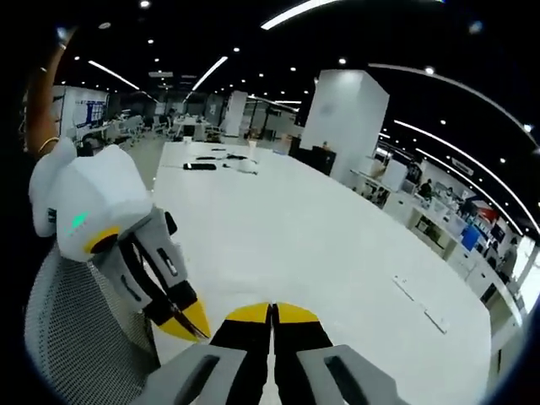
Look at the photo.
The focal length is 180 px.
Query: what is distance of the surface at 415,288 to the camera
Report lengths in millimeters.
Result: Around 387 millimeters.
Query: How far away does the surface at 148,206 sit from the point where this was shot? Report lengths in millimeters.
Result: Around 100 millimeters.
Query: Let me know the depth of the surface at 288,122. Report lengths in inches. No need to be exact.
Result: Around 201 inches.
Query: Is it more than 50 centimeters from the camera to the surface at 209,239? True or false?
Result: False.
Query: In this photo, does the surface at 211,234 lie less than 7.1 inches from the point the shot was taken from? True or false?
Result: False.
